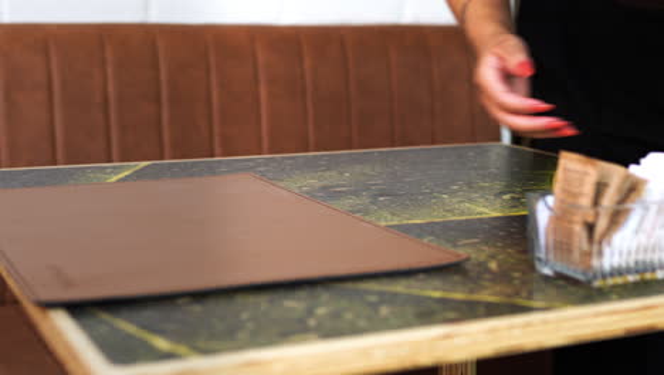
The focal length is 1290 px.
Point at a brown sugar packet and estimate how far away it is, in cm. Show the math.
Position in the image: (573, 210)
Edge pixels: (571, 266), (576, 154)
Size in pixels = sqrt((576 - 571)^2 + (266 - 154)^2) = 112 px
Actual size ≈ 8.0 cm
Distance = focal length * actual size / size in pixels = 1290 * 8.0 / 112 = 92.1 cm
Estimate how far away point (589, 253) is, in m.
0.924
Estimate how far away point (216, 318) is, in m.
0.857
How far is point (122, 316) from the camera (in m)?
0.857
